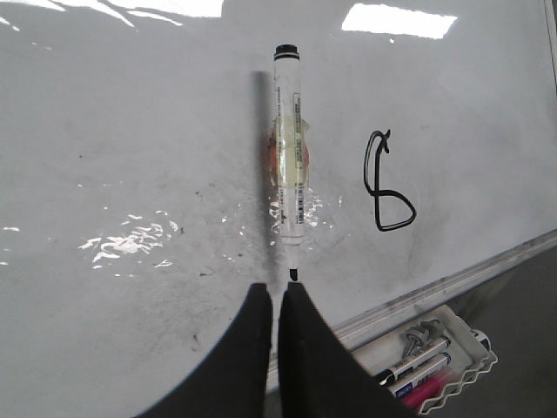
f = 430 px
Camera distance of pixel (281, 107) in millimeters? 254 millimeters.
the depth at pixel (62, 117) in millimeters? 198 millimeters.
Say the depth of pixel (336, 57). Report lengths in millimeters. 310 millimeters.
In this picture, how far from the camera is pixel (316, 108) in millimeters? 296 millimeters.
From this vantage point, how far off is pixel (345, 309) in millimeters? 301 millimeters.
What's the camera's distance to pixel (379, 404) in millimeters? 64 millimeters.
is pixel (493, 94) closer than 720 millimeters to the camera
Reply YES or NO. YES.
